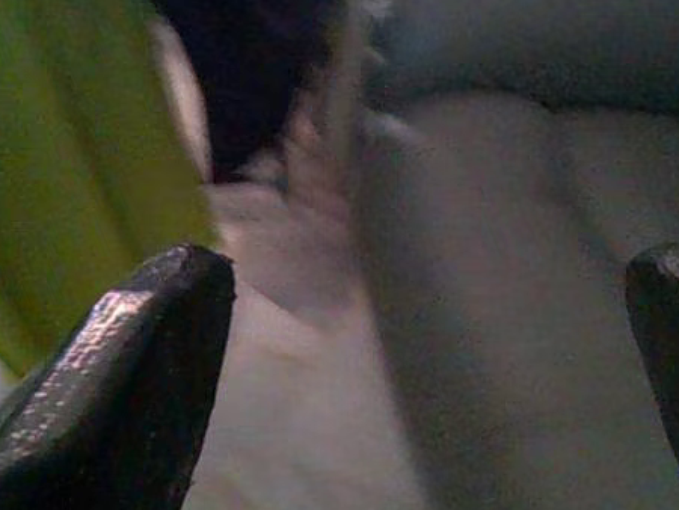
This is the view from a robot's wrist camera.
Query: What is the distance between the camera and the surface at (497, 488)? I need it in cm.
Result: The camera depth at the surface at (497, 488) is 44.6 centimetres.
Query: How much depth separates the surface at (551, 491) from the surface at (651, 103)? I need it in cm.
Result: Along the optical axis, the surface at (651, 103) is offset behind the surface at (551, 491) by 38.7 centimetres.
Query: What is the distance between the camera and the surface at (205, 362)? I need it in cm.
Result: The distance from the camera to the surface at (205, 362) is 8.9 centimetres.
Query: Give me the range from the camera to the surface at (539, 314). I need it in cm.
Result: In camera coordinates, the surface at (539, 314) has a depth of 50.8 centimetres.
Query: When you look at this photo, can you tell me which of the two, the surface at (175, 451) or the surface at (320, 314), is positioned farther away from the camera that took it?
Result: Between the surface at (320, 314) and the surface at (175, 451), the one that lies farther from the camera is the surface at (320, 314).
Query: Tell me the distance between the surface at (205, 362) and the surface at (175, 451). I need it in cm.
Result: The surface at (175, 451) lies at a distance from the surface at (205, 362) of about 1.4 centimetres.
